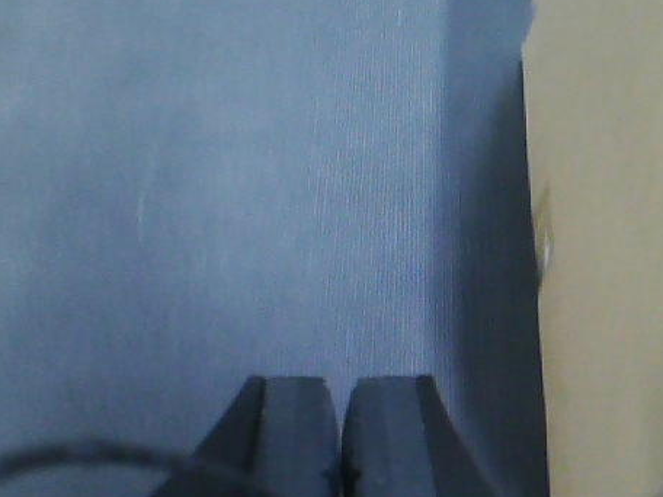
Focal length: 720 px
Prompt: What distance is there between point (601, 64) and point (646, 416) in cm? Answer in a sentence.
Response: Taking depth into account, point (601, 64) and point (646, 416) are 14.5 centimeters apart.

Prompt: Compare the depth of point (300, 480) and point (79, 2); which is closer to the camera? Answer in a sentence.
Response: Between point (300, 480) and point (79, 2), the one more in the foreground is point (300, 480).

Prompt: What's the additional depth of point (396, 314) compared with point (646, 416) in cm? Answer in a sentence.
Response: Along the optical axis, point (396, 314) lies beyond point (646, 416) by 14.8 centimeters.

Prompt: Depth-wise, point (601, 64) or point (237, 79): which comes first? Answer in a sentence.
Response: Of the two, point (601, 64) and point (237, 79), the one nearest the camera is point (601, 64).

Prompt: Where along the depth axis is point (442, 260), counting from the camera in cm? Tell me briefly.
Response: Along the camera's viewing axis, point (442, 260) is 40.4 centimeters out.

